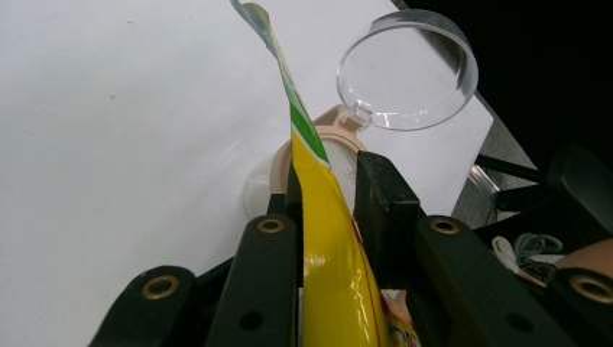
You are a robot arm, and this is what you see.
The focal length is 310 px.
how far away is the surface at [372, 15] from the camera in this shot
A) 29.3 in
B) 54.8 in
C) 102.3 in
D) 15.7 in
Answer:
D
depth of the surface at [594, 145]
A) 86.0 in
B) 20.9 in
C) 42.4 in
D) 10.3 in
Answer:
C
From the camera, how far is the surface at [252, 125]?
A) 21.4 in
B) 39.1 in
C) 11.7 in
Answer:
C
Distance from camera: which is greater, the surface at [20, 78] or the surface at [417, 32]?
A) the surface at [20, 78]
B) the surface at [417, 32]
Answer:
A
